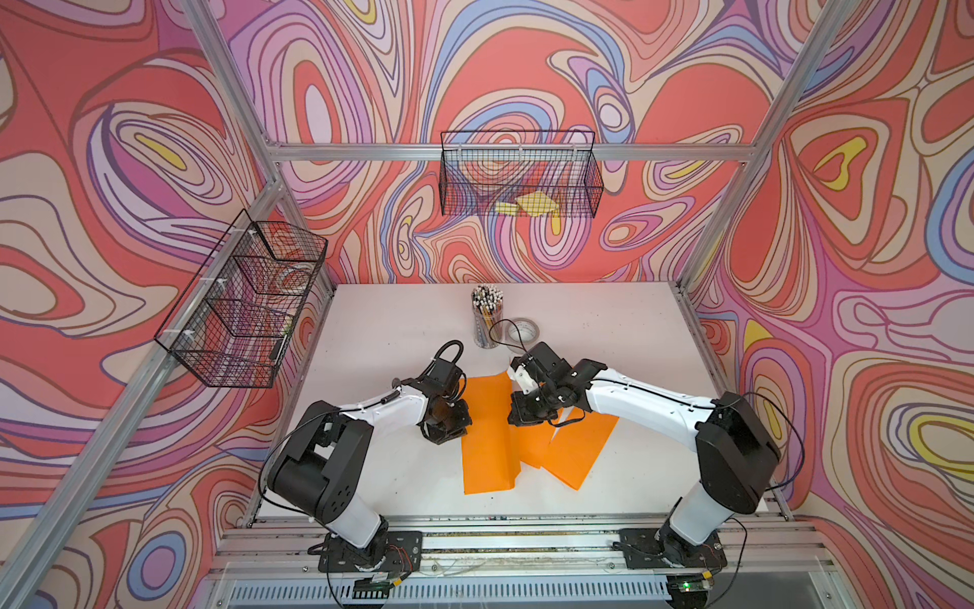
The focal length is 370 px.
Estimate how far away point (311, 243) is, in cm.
87.1
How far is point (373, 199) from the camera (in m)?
1.030
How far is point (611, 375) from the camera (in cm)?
59.8
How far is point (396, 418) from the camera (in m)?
0.579
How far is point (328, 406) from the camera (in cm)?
50.8
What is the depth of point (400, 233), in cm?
112.2
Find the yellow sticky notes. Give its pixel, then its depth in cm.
(537, 203), 93.4 cm
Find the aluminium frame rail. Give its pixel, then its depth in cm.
(499, 560), 74.2 cm
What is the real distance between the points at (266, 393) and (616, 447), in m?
0.871
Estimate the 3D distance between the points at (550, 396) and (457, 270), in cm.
65.2
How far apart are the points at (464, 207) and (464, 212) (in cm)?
2.1
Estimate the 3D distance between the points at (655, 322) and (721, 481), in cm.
73.7
